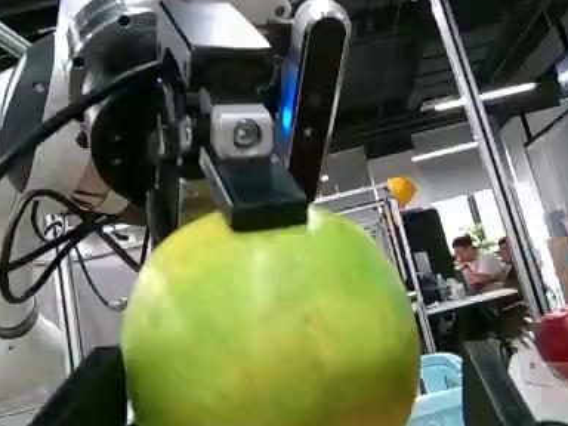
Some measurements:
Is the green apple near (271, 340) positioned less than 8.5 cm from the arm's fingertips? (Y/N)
Y.
